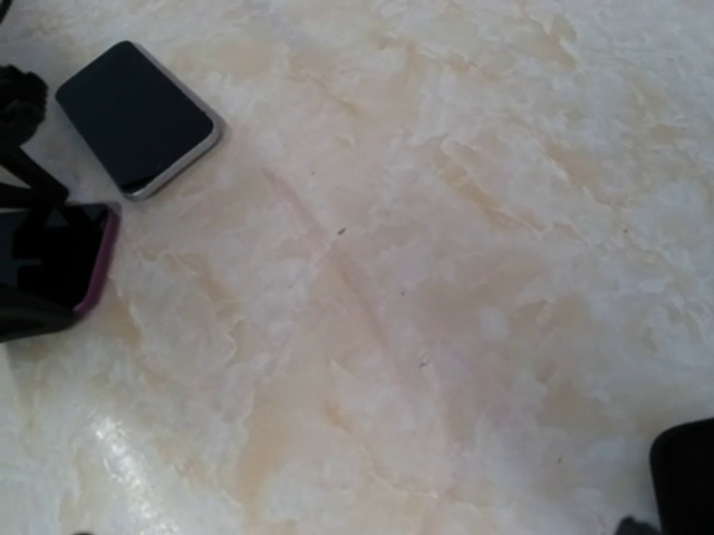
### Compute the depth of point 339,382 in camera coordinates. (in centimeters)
26.2 centimeters

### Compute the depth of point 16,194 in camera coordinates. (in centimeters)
31.9 centimeters

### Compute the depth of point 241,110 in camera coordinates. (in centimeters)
34.7 centimeters

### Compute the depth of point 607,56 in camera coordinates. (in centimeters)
31.7 centimeters

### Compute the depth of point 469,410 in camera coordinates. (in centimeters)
24.6 centimeters

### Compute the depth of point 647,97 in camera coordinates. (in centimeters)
30.0 centimeters

